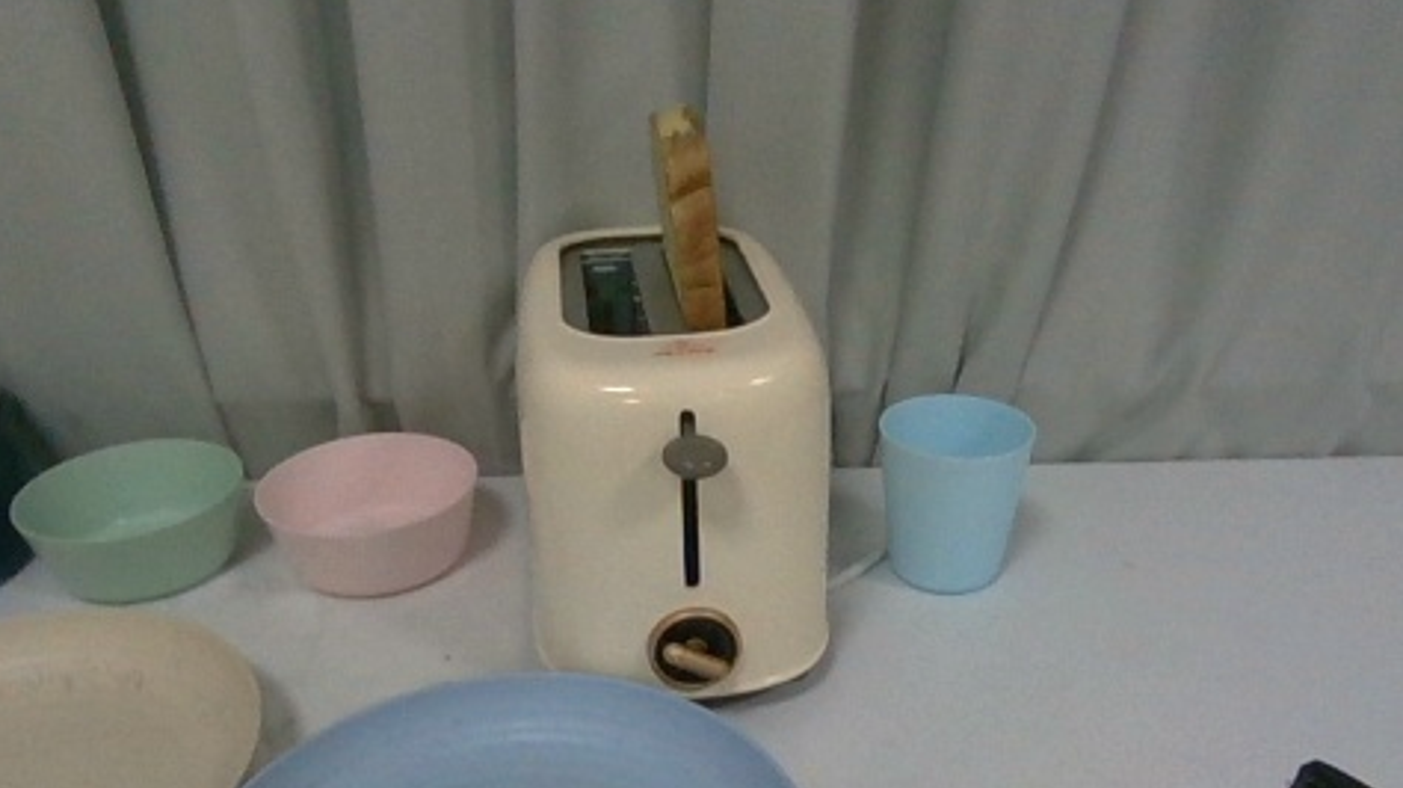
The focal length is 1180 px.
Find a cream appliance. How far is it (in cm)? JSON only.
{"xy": [673, 439], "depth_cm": 44.2}
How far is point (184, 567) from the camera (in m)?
0.612
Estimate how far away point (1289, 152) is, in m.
0.598
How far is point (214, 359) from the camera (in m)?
0.666
